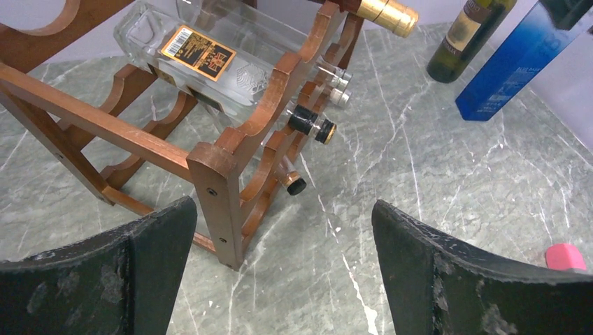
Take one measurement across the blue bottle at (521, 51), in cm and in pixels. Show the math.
Physical size ≈ 7.8 cm
Edges: (508, 37), (539, 71)
Apparent size = √((539 − 508)² + (71 − 37)²) = 46 px
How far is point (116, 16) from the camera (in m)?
0.527
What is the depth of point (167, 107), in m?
0.531
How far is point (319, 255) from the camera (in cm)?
43.5
